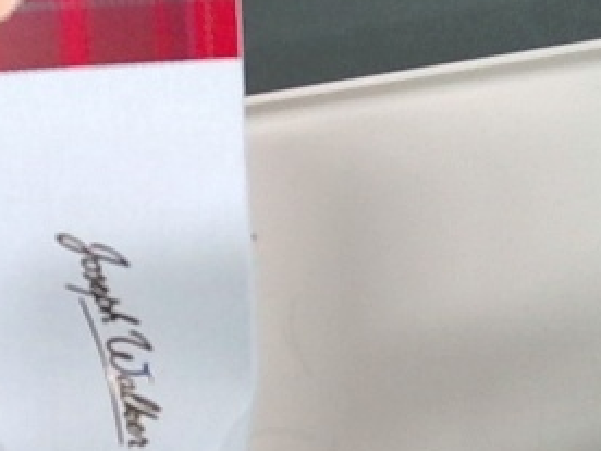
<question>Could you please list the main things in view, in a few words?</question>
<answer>Printed red and white package, tan bin-like surface, dark grey area</answer>
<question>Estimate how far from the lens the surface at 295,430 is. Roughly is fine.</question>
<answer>29 cm</answer>
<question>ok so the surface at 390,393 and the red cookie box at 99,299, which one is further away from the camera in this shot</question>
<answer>The surface at 390,393</answer>
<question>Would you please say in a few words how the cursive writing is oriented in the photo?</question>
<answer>Turned sideways, running downward</answer>
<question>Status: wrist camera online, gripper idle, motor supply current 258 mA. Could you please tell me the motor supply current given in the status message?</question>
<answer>The motor supply current is 258 mA.</answer>
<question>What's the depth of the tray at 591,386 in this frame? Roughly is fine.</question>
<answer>31 cm</answer>
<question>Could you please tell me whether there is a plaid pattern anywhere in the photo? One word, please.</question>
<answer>Yes</answer>
